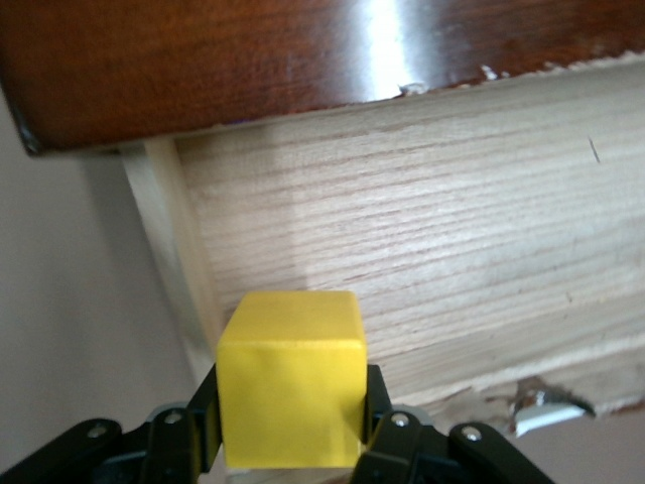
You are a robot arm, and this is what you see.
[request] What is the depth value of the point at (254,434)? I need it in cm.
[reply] 13 centimetres from the camera.
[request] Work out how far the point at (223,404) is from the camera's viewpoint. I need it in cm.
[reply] The point at (223,404) sits about 13 centimetres away.
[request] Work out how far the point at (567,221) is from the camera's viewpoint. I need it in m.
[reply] Roughly 0.24 metres.
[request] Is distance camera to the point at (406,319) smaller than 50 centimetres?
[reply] Yes.
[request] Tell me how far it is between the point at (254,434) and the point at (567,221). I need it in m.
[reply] Roughly 0.22 metres.
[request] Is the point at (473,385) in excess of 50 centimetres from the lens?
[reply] No.
